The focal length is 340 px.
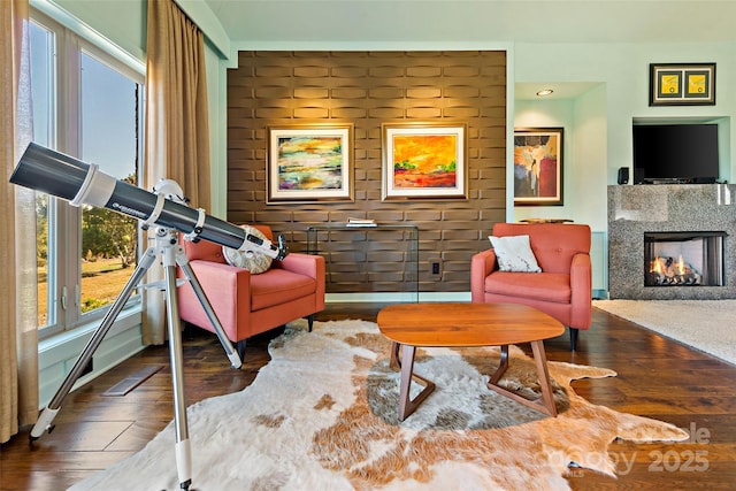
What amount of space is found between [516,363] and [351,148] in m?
2.57

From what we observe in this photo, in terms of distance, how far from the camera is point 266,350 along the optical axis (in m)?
2.25

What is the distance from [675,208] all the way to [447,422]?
3.87m

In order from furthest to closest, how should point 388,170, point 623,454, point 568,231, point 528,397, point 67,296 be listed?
point 388,170
point 568,231
point 67,296
point 528,397
point 623,454

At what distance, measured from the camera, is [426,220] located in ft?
11.9

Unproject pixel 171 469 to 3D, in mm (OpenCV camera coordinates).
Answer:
(-657, 752, 1130)

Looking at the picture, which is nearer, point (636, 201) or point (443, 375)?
point (443, 375)

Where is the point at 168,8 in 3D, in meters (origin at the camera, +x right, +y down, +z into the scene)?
(-1.43, -1.70, 2.42)

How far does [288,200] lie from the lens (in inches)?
141

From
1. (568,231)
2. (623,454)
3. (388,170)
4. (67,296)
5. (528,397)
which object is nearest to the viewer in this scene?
(623,454)

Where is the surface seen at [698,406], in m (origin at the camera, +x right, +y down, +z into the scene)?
(1.49, 0.73, 1.52)

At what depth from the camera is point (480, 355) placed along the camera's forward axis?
207 centimetres

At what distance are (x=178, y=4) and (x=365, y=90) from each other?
5.73ft

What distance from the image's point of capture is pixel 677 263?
3.71 meters

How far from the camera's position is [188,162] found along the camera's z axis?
2643 millimetres

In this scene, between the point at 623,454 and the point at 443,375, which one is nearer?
the point at 623,454

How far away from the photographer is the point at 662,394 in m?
1.62

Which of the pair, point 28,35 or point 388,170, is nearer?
point 28,35

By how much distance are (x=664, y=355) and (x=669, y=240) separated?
2.29m

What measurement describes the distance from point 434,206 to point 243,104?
2296 mm

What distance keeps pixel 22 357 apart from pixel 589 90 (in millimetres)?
5197

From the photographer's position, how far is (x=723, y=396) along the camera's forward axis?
63.4 inches

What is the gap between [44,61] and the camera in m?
1.77
